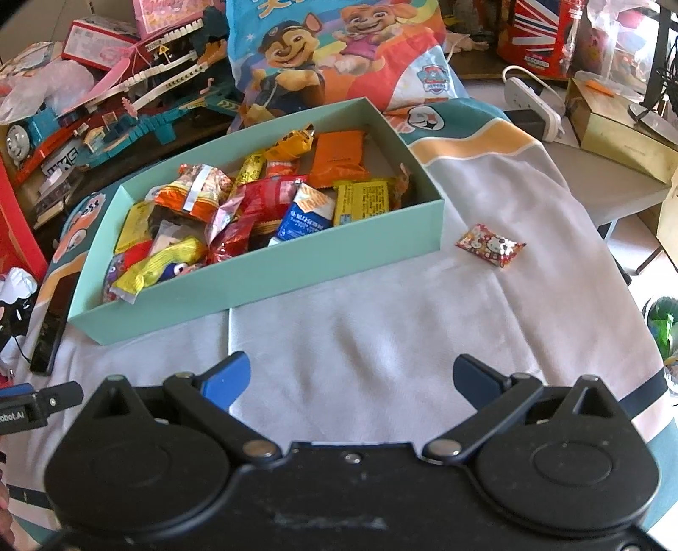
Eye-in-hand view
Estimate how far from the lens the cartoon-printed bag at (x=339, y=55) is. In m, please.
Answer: The depth is 0.386 m.
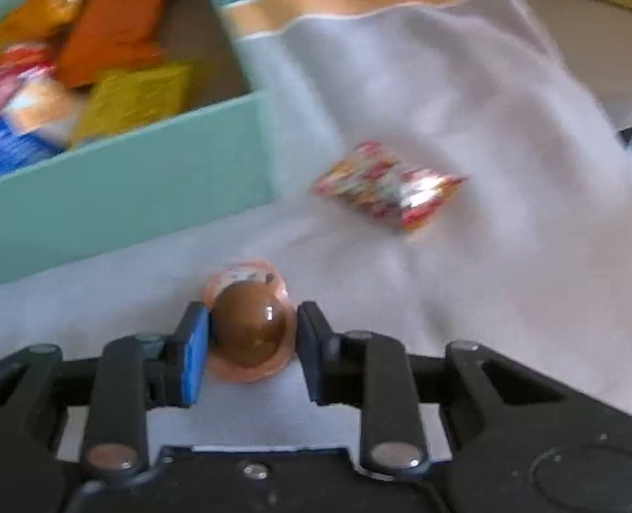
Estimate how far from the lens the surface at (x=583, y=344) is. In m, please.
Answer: The depth is 0.174 m.
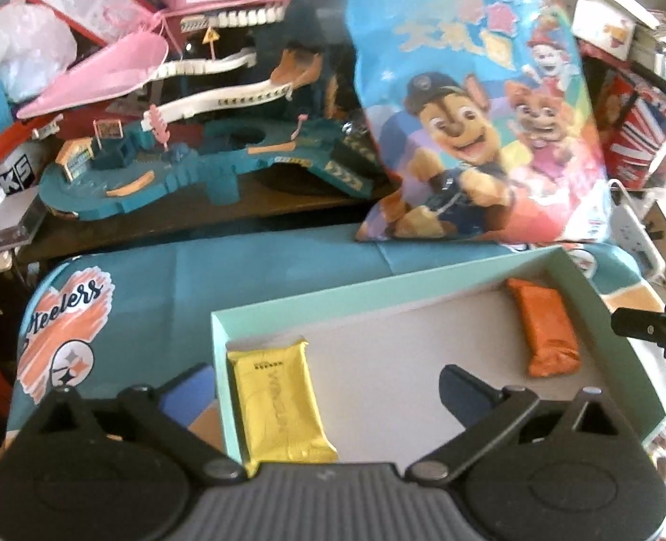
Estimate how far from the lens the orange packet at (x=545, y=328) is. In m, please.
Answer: The depth is 0.316 m.
